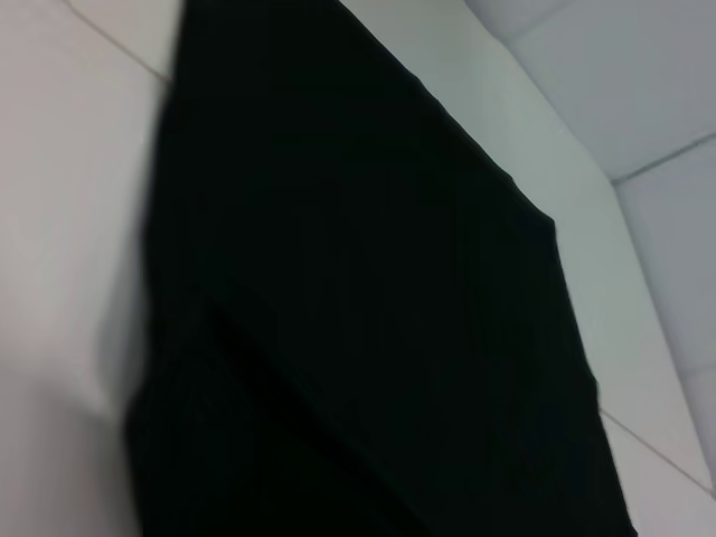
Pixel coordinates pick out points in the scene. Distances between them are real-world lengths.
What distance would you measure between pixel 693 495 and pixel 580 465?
0.347 metres

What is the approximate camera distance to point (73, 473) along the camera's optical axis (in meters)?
0.229

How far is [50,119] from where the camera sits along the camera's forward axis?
0.285m

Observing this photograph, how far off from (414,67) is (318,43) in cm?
17.7

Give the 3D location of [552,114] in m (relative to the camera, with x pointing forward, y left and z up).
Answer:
(1.057, -0.310, 0.244)

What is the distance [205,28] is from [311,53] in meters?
0.110

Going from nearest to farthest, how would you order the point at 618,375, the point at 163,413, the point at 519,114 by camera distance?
the point at 163,413, the point at 618,375, the point at 519,114

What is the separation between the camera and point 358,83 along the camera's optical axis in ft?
1.748

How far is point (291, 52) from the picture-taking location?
0.467 metres

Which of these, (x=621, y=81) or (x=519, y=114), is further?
(x=621, y=81)

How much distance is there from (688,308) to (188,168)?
3.018ft

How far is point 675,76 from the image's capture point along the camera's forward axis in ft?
3.399

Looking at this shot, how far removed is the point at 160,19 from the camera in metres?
0.373

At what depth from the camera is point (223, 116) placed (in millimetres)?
374

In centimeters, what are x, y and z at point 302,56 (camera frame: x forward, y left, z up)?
(47.8, 3.3, 15.1)

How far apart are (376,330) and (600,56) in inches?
30.74

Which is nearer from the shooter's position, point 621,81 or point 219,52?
point 219,52

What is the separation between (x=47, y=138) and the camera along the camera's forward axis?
279 millimetres

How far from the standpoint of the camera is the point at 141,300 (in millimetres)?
282

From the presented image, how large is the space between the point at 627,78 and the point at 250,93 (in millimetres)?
816

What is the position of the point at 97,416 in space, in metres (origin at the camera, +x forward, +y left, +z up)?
(0.244, 0.090, -0.051)

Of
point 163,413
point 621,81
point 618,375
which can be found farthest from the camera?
point 621,81

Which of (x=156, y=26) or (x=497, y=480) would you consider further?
(x=497, y=480)
